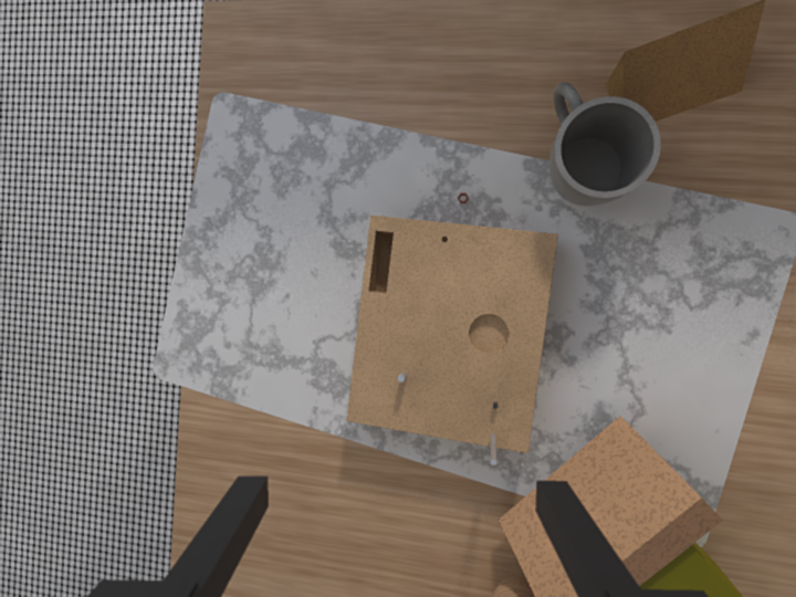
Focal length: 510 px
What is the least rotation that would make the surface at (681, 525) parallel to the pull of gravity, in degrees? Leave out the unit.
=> 59
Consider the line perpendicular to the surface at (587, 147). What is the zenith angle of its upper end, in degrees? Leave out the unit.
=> 0
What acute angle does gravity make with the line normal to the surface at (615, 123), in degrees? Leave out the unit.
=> 87
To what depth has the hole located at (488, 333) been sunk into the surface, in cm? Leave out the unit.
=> 0.7
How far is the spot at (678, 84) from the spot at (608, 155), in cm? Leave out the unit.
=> 7.6
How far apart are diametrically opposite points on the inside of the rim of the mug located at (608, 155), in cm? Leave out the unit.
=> 6.8
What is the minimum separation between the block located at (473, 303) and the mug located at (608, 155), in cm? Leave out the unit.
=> 3.1
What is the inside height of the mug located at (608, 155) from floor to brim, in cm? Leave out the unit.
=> 7.7
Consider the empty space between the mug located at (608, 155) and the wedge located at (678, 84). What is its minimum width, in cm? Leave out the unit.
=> 1.3
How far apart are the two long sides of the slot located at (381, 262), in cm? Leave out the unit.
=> 1.7
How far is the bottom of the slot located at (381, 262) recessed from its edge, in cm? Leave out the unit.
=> 3.2
